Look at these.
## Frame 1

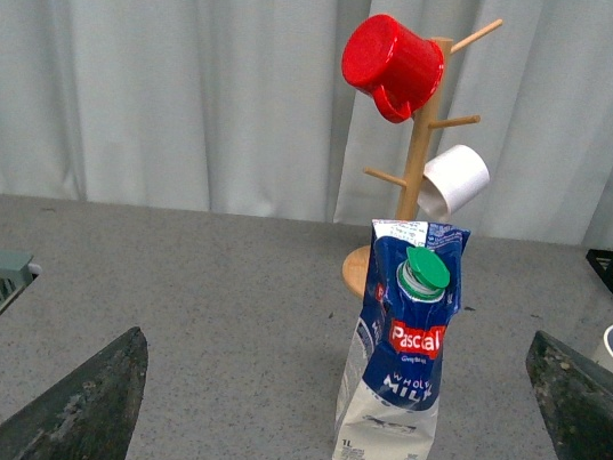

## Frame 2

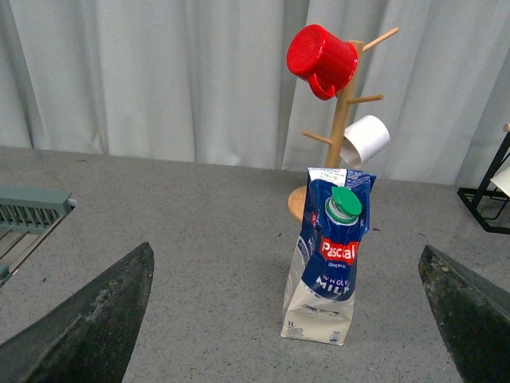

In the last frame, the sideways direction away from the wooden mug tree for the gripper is left.
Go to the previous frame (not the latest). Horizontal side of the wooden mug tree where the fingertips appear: left
